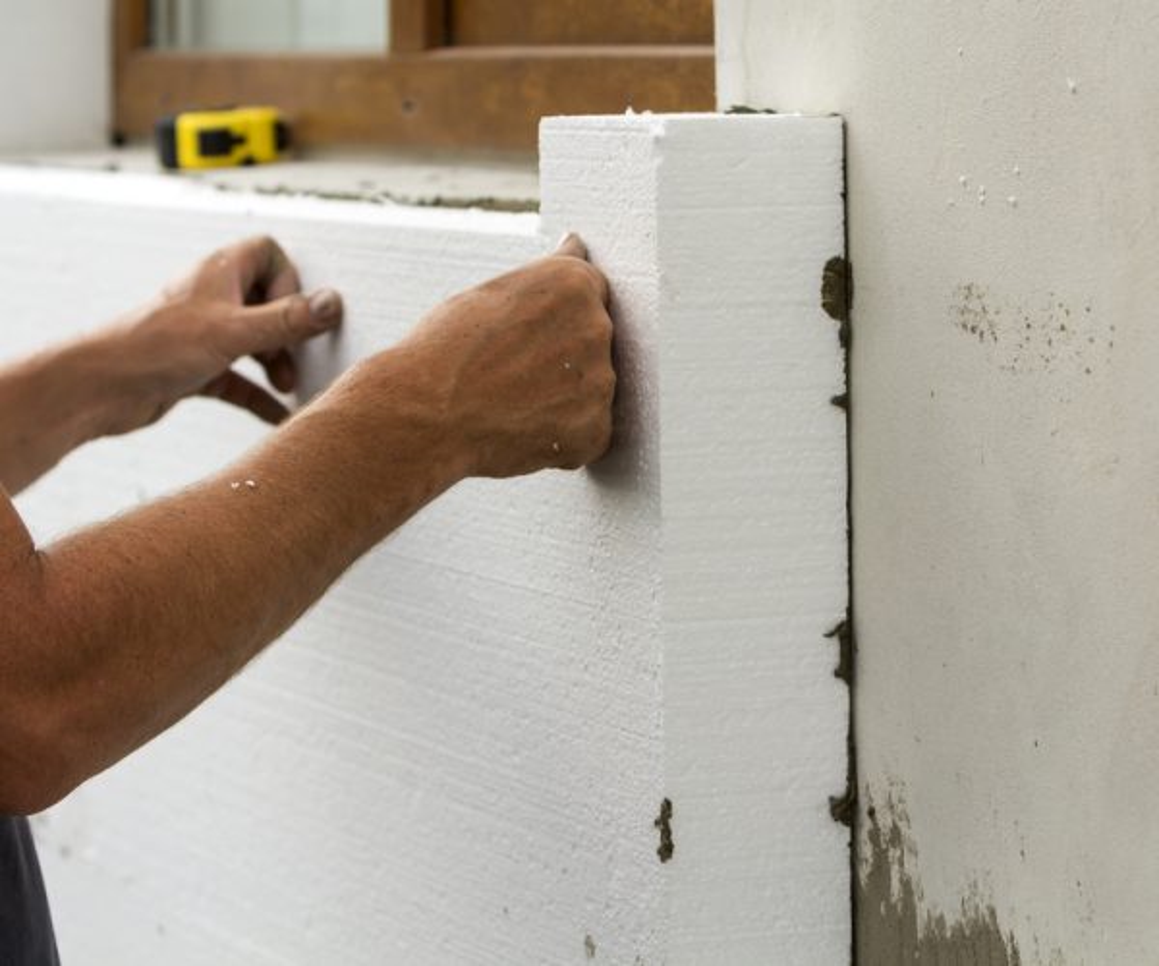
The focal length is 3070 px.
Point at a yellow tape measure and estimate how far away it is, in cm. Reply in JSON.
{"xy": [223, 138], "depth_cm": 174.8}
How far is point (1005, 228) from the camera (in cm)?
123.1
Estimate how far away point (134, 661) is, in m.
1.192
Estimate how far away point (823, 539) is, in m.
1.328
